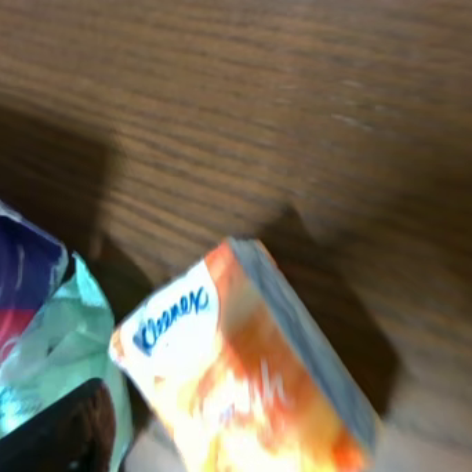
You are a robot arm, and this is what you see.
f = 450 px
Which direction, left or right from the camera's perspective, does the mint-green packet seen at 58,356 travel if someone pushes it directly toward the orange foil-wrapped snack bar? -> right
Viewed in portrait after an anticlockwise quarter-turn, does the mint-green packet seen at 58,356 lie toward the top or bottom? -> bottom
